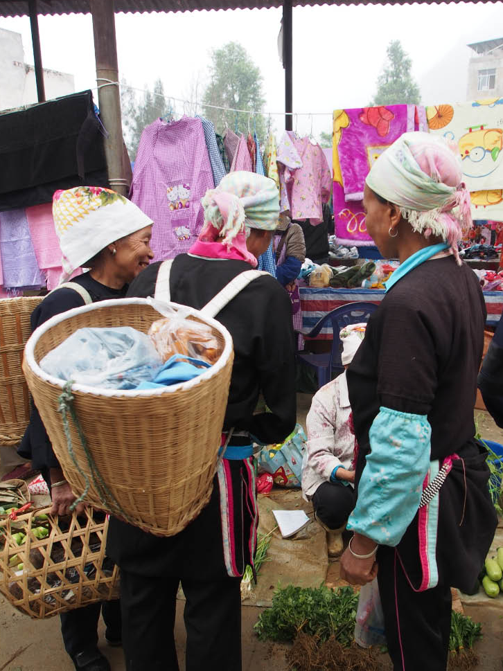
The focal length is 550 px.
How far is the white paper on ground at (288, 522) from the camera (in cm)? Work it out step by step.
Edge pixels: (274, 519), (309, 519)
True size ≈ 22.7 cm
Size in the image = 309 - 274 = 35 px
Depth = focal length × true size / size in the image = 550 × 22.7 / 35 = 356.7 cm
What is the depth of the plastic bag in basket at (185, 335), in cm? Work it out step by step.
Edge pixels: (149, 337), (223, 342)
True size ≈ 19.1 cm
Size in the image = √((223 - 149)² + (342 - 337)²) = 74 px
Depth = focal length × true size / size in the image = 550 × 19.1 / 74 = 142.0 cm
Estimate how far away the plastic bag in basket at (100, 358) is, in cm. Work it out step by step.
Edge pixels: (39, 363), (162, 363)
True size ≈ 29.9 cm
Size in the image = 162 - 39 = 123 px
Depth = focal length × true size / size in the image = 550 × 29.9 / 123 = 133.7 cm
